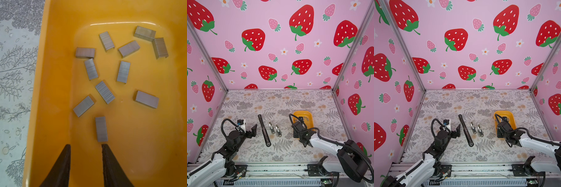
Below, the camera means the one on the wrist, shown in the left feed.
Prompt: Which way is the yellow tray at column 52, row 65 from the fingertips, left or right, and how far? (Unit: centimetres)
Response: It comes to 3 centimetres left.

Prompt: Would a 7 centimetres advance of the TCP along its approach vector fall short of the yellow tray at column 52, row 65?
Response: no

